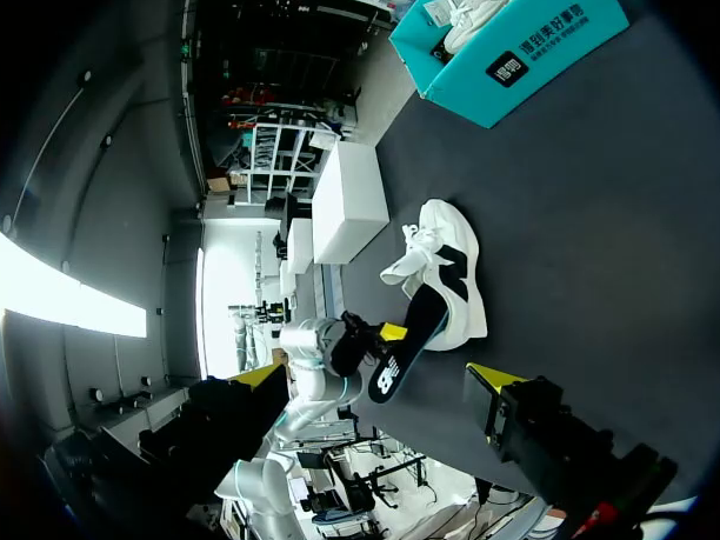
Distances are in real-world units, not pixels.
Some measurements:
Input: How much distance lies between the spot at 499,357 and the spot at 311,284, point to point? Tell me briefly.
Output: Looks like 61.0 inches.
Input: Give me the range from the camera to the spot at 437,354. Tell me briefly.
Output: 20.2 inches or so.
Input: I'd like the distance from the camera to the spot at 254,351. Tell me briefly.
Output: Roughly 92.7 inches from the viewpoint.
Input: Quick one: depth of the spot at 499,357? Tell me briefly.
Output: 14.0 inches, roughly.
